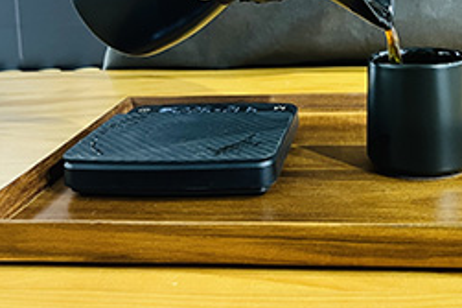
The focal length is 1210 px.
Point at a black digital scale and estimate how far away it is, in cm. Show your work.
Pixel: (184, 150)
Endpoints: (63, 165), (295, 133)
Apparent size = sqrt((295 - 63)^2 + (165 - 133)^2) = 234 px
Actual size: about 15.3 cm
Distance = focal length * actual size / apparent size = 1210 * 15.3 / 234 = 79.1 cm
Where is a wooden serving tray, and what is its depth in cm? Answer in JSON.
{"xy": [356, 209], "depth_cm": 74.2}
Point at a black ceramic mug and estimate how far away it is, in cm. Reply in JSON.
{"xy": [431, 111], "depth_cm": 78.9}
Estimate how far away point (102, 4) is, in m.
0.873
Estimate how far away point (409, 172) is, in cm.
78.9
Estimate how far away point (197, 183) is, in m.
0.764
